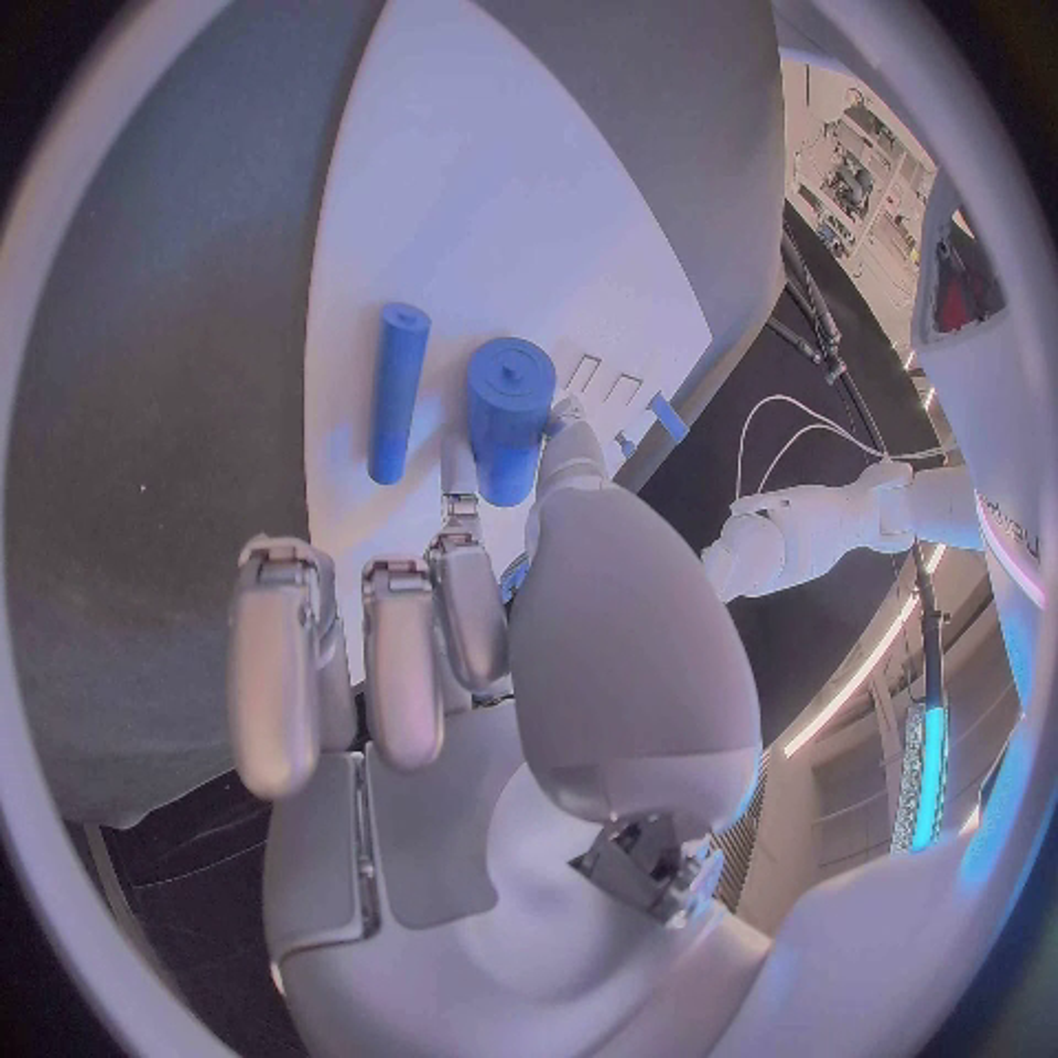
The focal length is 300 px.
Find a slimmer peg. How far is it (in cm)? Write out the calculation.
Pixel: (397, 391)
Endpoints: (382, 484), (408, 305)
Apparent span = sqrt((408 - 382)^2 + (484 - 305)^2) = 181 px
Physical span: about 4.9 cm
Distance = focal length * physical span / apparent span = 300 * 4.9 / 181 = 8.1 cm
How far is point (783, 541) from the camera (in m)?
0.288
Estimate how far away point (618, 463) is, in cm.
36.3
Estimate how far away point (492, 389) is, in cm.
9.7
